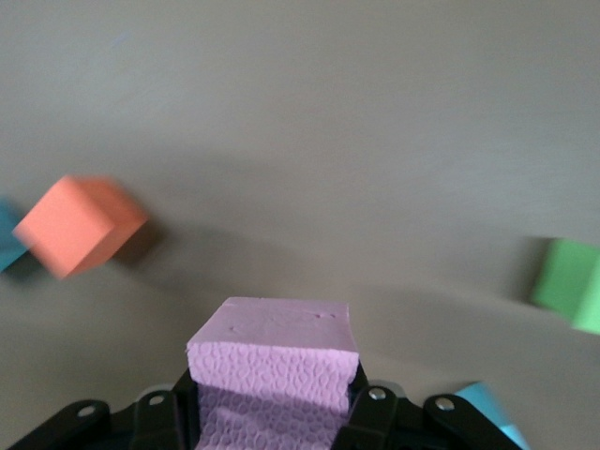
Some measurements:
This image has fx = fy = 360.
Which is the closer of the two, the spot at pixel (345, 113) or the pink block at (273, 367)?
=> The pink block at (273, 367)
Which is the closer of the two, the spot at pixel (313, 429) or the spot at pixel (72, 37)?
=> The spot at pixel (313, 429)
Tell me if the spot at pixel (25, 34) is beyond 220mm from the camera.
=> Yes
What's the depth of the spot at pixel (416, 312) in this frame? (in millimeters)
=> 344mm
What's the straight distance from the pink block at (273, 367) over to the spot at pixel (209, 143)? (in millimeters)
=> 265mm
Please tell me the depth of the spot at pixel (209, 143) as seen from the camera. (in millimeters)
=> 341mm
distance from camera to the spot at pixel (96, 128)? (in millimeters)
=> 350mm
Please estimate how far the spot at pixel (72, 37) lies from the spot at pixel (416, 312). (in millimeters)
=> 417mm
